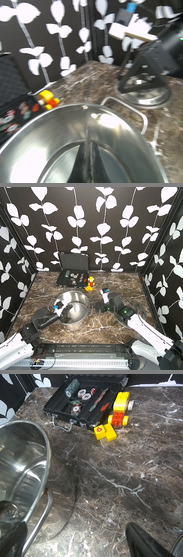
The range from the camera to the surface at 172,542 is 231 millimetres.
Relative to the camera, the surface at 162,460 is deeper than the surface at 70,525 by 41 millimetres.
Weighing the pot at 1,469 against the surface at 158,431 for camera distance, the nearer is the pot at 1,469.
